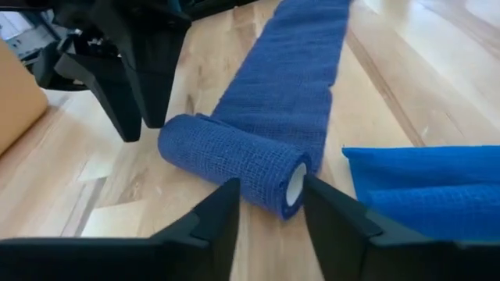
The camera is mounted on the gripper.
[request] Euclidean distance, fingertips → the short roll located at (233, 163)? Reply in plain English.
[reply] roughly 36 mm
